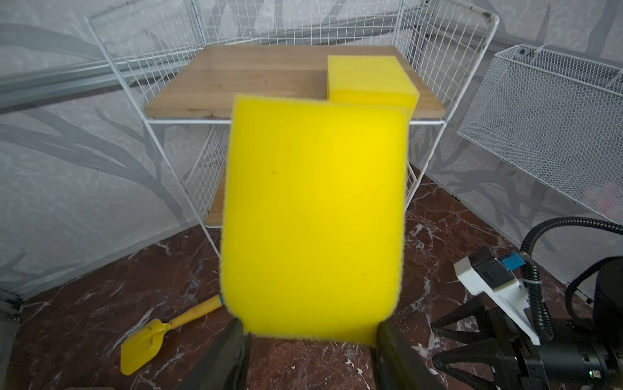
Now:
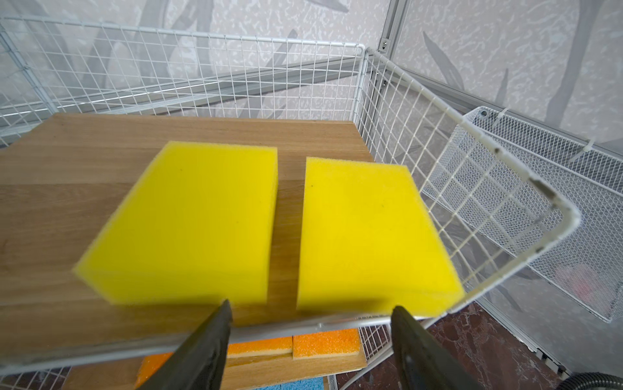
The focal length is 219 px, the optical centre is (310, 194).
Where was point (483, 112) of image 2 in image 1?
[521, 51]
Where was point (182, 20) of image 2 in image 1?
out of view
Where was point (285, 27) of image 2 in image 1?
out of view
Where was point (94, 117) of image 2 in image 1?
[229, 46]
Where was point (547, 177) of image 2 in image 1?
[584, 108]
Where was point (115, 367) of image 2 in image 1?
hidden
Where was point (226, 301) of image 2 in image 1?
moved
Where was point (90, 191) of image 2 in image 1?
[245, 71]
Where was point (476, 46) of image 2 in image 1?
out of view
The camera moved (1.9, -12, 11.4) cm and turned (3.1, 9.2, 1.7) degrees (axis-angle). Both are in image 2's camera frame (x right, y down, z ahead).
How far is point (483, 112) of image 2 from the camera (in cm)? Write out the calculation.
In image 1: (521, 51)
Lens distortion: small, but non-square pixels can throw off triangulation
Depth by eye ≈ 44.4 cm
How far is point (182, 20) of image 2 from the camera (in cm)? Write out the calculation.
In image 1: out of view, so can't triangulate
Depth by eye ≈ 30.6 cm
